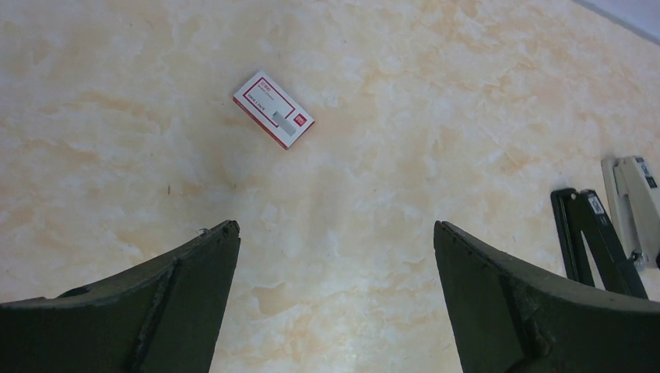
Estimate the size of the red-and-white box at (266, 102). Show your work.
Actual size ~ 6.9 cm
Opposite edges: (246, 83), (300, 135)
Apparent size = sqrt((300 - 246)**2 + (135 - 83)**2) = 75 px
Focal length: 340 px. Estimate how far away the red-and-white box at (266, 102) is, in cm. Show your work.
Depth = focal length * actual size / apparent size = 340 * 6.9 / 75 = 31.3 cm
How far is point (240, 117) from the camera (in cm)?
31.7
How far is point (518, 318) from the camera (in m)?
0.08
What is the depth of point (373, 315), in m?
0.33
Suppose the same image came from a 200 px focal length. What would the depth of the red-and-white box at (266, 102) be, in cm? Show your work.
Depth = focal length * actual size / apparent size = 200 * 6.9 / 75 = 18.4 cm
